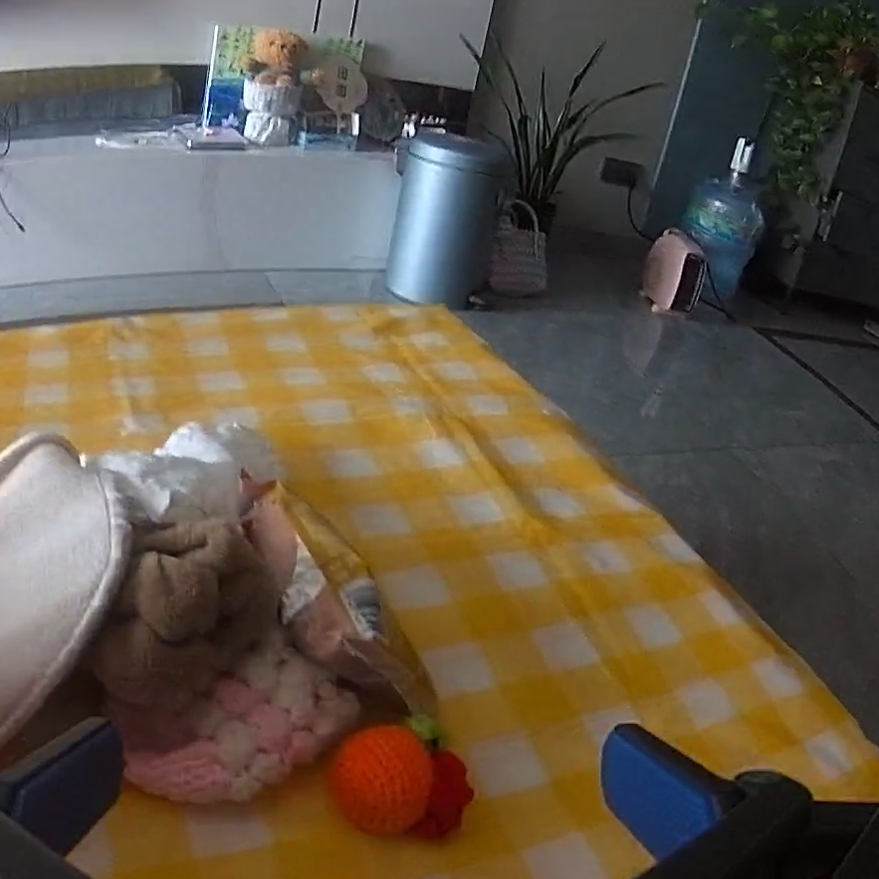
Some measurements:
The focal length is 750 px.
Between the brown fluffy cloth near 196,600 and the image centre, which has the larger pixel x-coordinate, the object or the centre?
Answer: The centre
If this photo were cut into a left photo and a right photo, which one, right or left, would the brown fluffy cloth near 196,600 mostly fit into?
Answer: Left
